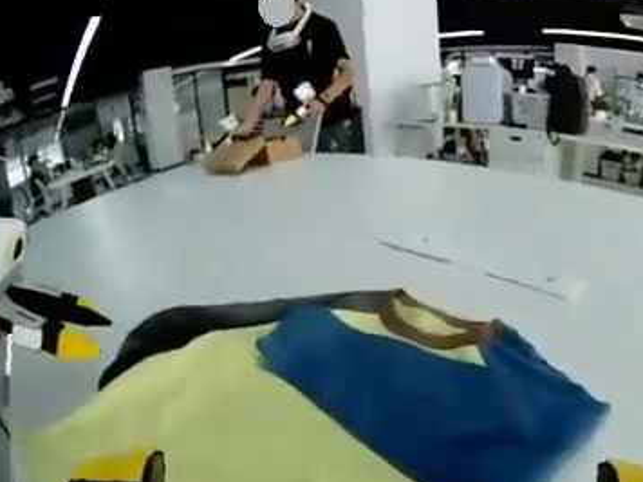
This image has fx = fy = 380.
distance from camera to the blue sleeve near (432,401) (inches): 10.2
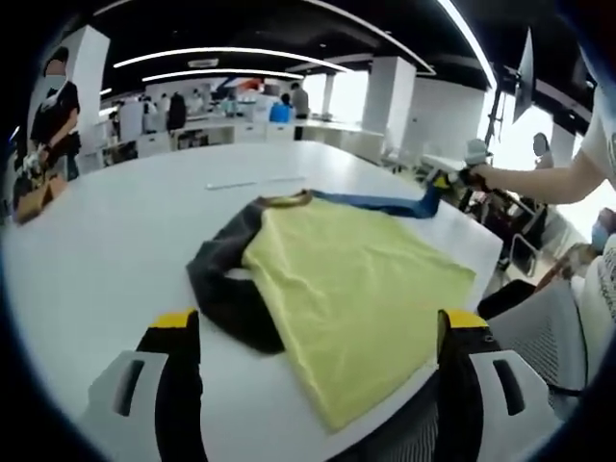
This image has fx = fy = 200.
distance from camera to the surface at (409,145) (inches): 165.2
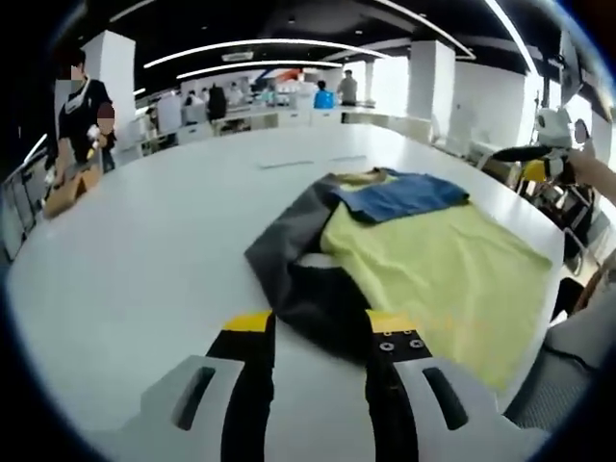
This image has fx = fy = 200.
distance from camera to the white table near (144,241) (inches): 9.5
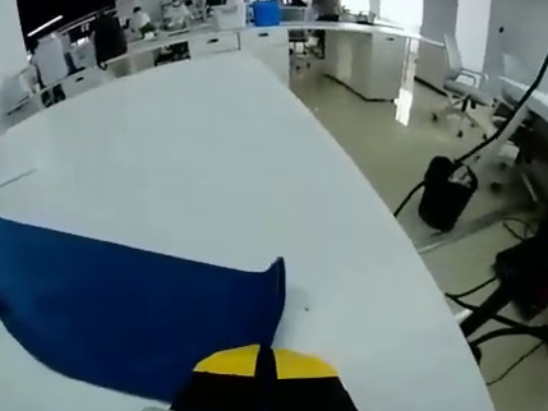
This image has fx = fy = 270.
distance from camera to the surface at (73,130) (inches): 16.0
